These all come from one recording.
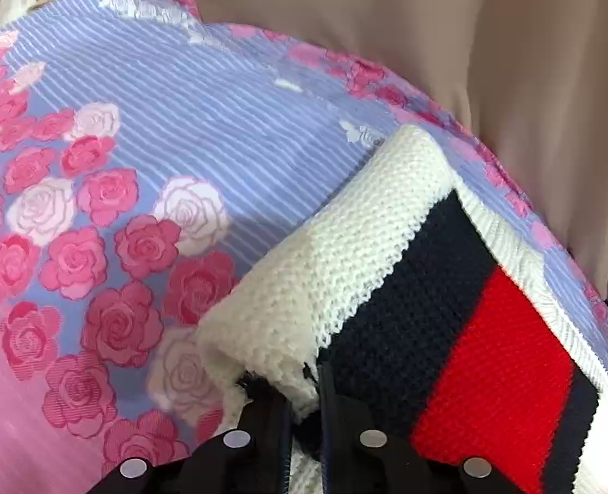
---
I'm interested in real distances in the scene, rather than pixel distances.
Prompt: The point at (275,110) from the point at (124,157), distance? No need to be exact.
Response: Around 99 mm.

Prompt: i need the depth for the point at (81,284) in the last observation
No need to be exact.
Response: It's 121 mm away.

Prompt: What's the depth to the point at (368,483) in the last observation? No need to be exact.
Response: Around 62 mm.

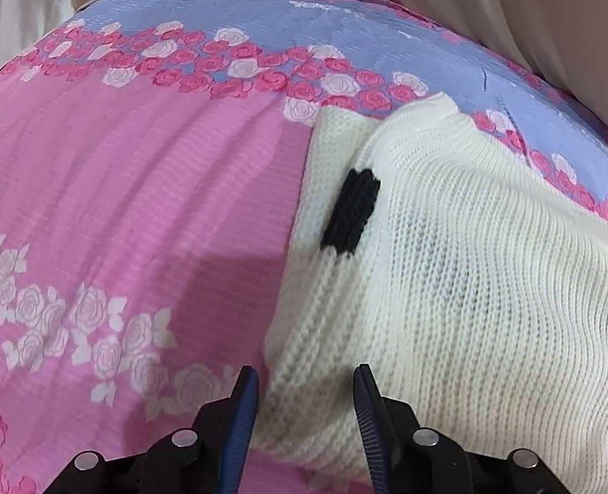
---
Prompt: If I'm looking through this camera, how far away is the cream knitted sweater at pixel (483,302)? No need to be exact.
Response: Around 156 mm.

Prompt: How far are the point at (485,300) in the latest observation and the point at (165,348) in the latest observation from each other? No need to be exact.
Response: roughly 169 mm

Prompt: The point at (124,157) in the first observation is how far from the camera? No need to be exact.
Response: The depth is 156 mm.

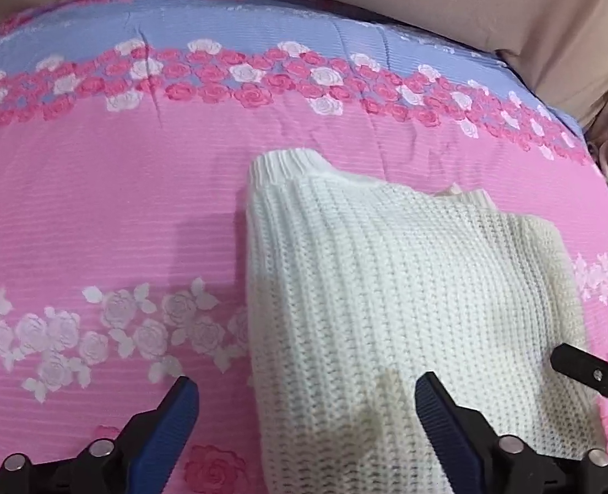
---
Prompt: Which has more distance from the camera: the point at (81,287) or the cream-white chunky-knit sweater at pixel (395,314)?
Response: The point at (81,287), it's more distant.

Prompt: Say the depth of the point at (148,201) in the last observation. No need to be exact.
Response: Its depth is about 224 mm.

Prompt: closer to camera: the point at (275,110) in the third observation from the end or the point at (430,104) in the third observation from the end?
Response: The point at (275,110) in the third observation from the end is closest.

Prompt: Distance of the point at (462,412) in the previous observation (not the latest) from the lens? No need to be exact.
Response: Maybe 134 mm.

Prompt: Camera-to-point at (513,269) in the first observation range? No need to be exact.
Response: 204 mm or so.

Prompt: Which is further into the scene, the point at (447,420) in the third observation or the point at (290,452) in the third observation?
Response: It would be the point at (290,452) in the third observation.

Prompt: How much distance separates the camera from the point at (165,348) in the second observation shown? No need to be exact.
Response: Estimated at 161 mm.

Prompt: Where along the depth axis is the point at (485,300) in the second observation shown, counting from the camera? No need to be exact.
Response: Maybe 157 mm.

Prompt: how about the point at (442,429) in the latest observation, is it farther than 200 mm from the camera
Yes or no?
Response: No.

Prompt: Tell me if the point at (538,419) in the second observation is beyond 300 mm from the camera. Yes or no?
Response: No.

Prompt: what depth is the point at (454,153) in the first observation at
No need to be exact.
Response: 295 mm from the camera.

